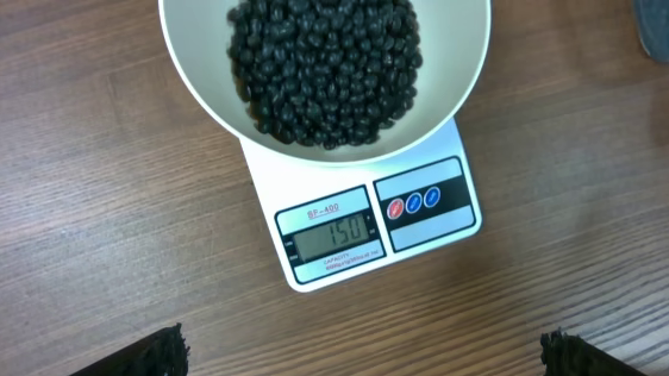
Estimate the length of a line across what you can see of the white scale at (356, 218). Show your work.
Real span ≈ 15.1 cm
Edge pixels: (267, 219), (465, 154)
Apparent span = √((465 - 267)² + (219 - 154)²) = 208 px
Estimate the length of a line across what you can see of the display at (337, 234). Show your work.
Real span ≈ 5.2 cm
Edge pixels: (296, 248), (365, 226)
Apparent span = √((365 - 296)² + (248 - 226)²) = 72 px
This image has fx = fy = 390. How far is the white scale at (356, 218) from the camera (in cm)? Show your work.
Depth = focal length · real span / apparent span = 390 · 15.1 / 208 = 28.3 cm
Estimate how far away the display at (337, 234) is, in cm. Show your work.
Depth = focal length · real span / apparent span = 390 · 5.2 / 72 = 28.2 cm
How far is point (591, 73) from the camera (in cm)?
32.6
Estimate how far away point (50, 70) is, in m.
0.271
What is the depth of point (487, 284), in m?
0.314
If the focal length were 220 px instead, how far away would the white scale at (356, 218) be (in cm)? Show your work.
Depth = focal length · real span / apparent span = 220 · 15.1 / 208 = 16.0 cm
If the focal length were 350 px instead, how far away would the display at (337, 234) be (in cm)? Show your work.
Depth = focal length · real span / apparent span = 350 · 5.2 / 72 = 25.3 cm
